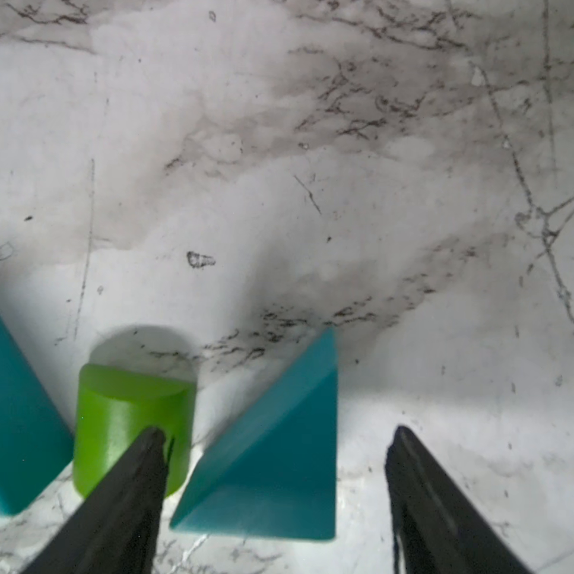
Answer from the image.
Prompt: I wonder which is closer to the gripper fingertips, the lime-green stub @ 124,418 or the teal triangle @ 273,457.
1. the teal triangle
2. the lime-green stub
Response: 1

